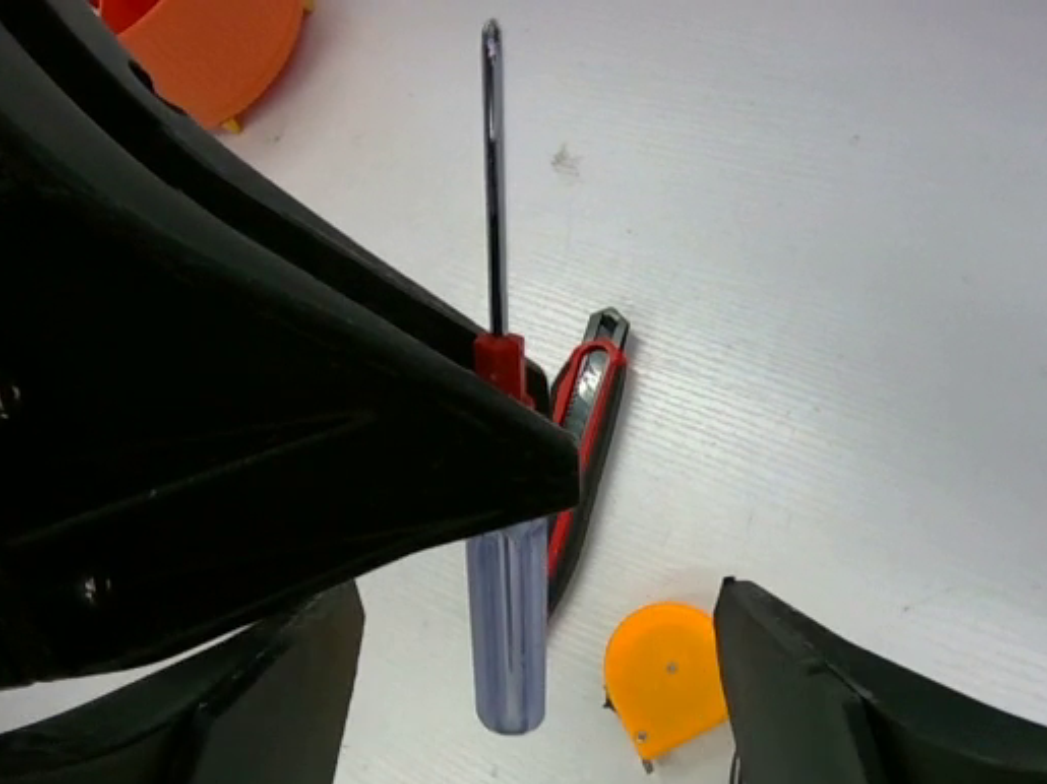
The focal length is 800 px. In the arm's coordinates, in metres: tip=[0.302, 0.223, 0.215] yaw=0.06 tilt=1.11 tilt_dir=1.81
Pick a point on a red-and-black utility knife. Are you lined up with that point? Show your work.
Red-and-black utility knife: pixel (592, 376)
Going straight down, the gripper lands at: (534, 595)
Gap right in the picture ≈ -0.045 m (as if seen from straight overhead; perspective puts the point's pixel right of the landing spot)
Gap up in the picture ≈ 0.118 m
Picture right, in the arm's axes = (cos(yaw), sin(yaw)) = (cos(0.06), sin(0.06)) = (0.998, 0.060)
Picture up, in the arm's axes = (-sin(yaw), cos(yaw)) = (-0.060, 0.998)
Move = gap right × picture right + gap up × picture up = -0.045 × (0.998, 0.060) + 0.118 × (-0.060, 0.998) = (-0.052, 0.115) m
Target = tip + move = (0.302, 0.223) + (-0.052, 0.115) = (0.250, 0.338) m
Length of the move = √((-0.052)² + 0.115²) = 0.126 m
Lined up (within 0.02 m)? 0.126 ≥ 0.02, so no
